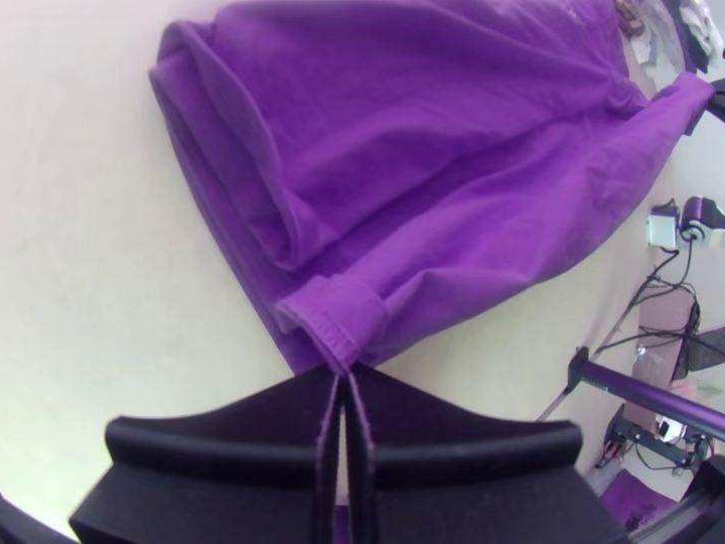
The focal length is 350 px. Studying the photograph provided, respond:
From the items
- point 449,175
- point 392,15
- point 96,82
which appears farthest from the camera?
point 449,175

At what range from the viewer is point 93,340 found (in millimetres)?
153

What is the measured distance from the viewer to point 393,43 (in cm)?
18.5

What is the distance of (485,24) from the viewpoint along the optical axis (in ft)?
0.667

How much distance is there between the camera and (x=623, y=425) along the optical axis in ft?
1.808

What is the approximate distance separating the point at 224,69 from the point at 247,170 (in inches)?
2.14

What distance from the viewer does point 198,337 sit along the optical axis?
0.182m

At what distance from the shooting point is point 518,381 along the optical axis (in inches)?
12.61

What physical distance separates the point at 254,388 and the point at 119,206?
0.136 meters

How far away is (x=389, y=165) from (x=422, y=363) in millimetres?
148

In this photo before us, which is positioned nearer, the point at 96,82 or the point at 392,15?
the point at 96,82

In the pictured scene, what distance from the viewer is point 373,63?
18.5 centimetres

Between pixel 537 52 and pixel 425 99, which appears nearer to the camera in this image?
pixel 425 99

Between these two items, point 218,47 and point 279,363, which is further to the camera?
point 279,363

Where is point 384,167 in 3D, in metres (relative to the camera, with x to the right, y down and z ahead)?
(0.013, -0.060, 0.195)

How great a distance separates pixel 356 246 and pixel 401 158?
5.9 centimetres

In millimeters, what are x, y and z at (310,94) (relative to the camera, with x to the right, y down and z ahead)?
(-27, -98, 172)

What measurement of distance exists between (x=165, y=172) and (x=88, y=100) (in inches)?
2.78

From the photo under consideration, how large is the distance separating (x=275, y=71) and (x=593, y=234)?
0.267 m

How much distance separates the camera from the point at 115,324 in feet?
0.521

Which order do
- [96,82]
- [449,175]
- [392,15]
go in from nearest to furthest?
[96,82] → [392,15] → [449,175]

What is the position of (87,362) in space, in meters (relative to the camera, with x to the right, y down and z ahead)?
(-0.161, 0.053, 0.152)

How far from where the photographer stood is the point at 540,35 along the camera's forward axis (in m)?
0.234
